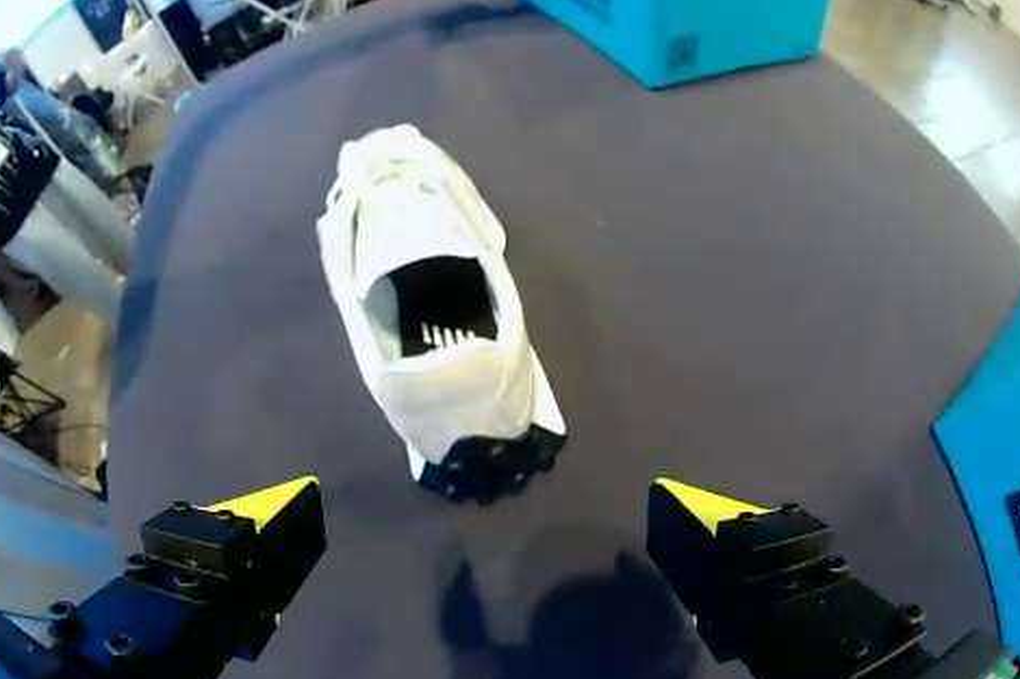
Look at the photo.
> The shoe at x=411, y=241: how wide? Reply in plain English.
8.5 centimetres wide.
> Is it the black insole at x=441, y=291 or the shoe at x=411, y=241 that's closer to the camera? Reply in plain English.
That's the shoe.
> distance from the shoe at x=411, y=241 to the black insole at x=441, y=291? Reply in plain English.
roughly 6.1 centimetres
